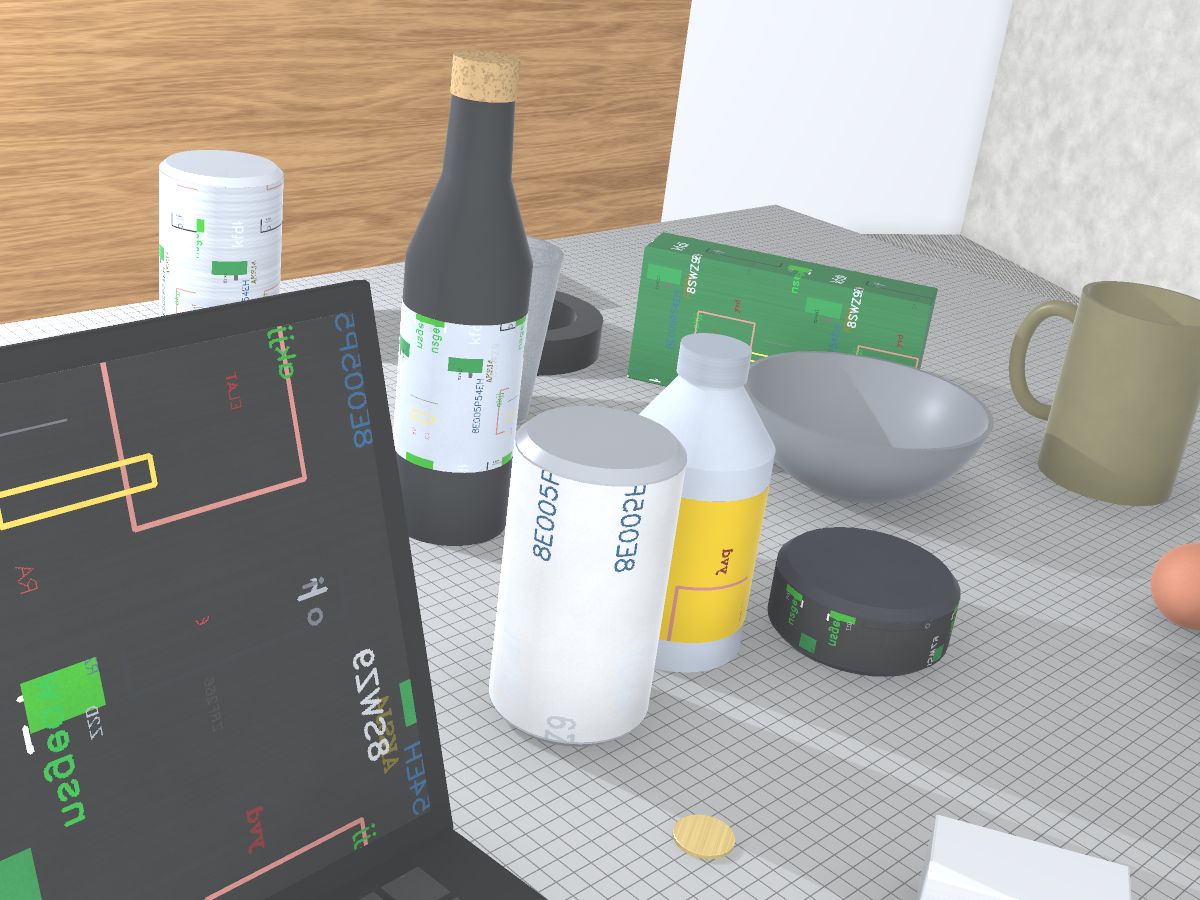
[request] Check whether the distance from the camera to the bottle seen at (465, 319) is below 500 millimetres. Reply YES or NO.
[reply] NO
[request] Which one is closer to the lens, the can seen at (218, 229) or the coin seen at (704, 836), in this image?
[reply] The coin
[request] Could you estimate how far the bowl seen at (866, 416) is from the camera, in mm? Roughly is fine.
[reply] 894 millimetres
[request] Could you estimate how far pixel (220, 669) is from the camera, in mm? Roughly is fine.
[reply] 441 millimetres
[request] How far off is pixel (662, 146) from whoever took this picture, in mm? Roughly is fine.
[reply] 1516 millimetres
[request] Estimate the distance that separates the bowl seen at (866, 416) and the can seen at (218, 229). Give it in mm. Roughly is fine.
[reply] 405 millimetres
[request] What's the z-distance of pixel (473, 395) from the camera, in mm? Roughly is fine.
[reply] 691 millimetres
